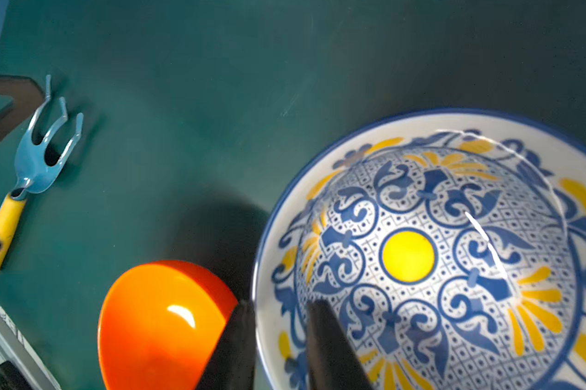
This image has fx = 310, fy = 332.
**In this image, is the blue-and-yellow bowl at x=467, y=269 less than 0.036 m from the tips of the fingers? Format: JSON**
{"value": false}

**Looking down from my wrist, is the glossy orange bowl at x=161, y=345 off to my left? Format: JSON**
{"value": true}

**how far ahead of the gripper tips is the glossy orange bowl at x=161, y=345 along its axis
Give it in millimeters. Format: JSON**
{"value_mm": 86}

